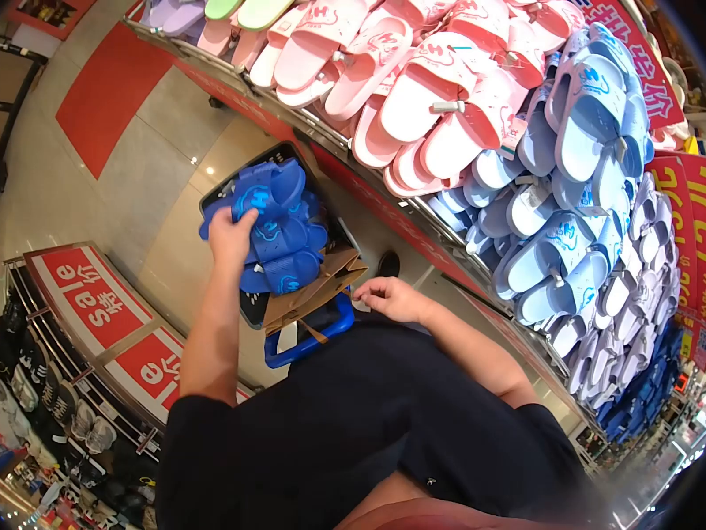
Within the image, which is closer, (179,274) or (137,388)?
(137,388)

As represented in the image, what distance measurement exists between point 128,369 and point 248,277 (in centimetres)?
77.6

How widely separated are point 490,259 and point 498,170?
11.72 inches

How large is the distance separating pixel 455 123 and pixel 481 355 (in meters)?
0.368

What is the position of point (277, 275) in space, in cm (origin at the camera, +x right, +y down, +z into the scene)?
(-19.5, 2.8, 68.6)

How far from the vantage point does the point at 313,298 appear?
64.6 cm

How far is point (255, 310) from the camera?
0.806 m

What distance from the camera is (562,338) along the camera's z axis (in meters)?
0.617

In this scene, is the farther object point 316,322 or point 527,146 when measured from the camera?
point 316,322

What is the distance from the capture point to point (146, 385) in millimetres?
808

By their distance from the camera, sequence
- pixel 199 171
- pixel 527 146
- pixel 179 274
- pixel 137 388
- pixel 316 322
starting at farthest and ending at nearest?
1. pixel 179 274
2. pixel 199 171
3. pixel 137 388
4. pixel 316 322
5. pixel 527 146

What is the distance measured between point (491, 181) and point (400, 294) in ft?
0.839

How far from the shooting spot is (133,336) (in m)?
0.978

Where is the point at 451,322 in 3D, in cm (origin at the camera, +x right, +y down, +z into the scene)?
(16.4, 9.5, 42.5)

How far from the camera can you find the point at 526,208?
1.364ft

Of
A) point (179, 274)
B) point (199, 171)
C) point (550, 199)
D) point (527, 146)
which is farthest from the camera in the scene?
point (179, 274)

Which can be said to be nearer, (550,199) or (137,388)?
(550,199)

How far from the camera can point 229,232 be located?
16.53 inches

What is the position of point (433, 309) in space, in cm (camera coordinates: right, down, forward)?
(13.7, 7.5, 44.1)

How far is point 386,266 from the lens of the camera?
4.496 feet

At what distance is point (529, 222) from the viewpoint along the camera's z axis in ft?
1.363

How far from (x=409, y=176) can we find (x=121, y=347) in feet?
4.357

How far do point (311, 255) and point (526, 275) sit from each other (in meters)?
0.512
